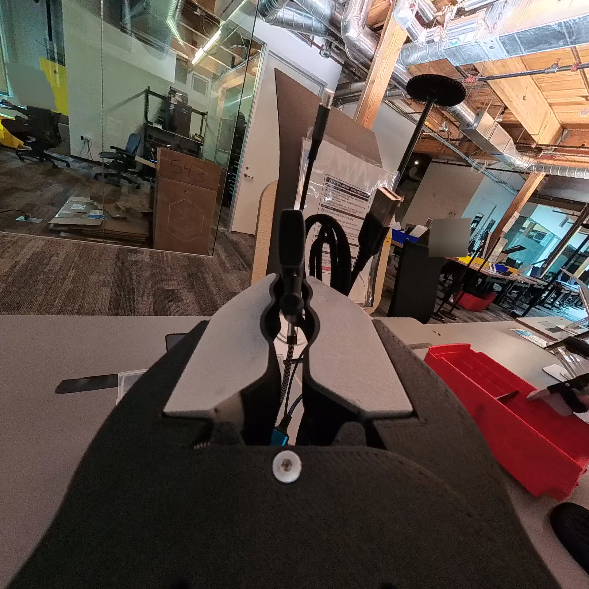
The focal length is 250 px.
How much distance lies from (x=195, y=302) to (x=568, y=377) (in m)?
2.157

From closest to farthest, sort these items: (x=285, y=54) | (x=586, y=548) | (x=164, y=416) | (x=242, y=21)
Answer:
(x=164, y=416)
(x=586, y=548)
(x=242, y=21)
(x=285, y=54)

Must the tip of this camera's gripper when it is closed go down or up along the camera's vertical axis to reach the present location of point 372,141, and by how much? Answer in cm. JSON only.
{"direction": "up", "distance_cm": 35.6}

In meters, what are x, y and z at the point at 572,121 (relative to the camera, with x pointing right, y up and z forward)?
(4.933, 3.074, 4.379)

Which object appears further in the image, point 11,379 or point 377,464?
point 11,379

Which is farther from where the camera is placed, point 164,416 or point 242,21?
point 242,21

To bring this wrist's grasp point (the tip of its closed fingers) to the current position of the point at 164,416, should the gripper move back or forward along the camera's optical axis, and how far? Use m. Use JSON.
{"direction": "back", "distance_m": 0.081}

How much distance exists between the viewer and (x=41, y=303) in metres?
1.431

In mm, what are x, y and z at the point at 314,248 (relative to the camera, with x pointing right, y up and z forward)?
(14, 32, 170)

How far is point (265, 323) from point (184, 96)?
6005mm

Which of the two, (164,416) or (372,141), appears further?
(372,141)

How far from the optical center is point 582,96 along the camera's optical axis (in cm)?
374.9

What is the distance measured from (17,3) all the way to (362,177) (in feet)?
22.318

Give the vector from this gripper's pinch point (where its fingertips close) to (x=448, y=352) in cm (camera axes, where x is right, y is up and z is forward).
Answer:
(40.7, -16.4, 51.0)

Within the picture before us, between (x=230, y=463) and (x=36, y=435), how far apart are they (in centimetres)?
38.8

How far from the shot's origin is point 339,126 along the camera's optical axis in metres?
0.522

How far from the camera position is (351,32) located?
2473 millimetres

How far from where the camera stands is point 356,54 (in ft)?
8.891

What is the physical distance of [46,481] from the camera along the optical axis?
0.253 meters

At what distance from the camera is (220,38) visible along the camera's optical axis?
11.145 feet

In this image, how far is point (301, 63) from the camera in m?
3.340

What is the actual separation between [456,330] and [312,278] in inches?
52.13

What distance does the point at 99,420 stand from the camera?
31.8 cm

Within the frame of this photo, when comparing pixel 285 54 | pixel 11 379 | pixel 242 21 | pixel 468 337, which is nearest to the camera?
pixel 11 379

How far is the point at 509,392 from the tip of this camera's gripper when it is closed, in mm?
736

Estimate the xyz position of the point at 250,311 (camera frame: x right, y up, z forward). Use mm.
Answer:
(-18, -7, 100)

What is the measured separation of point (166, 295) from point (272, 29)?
11.517 feet
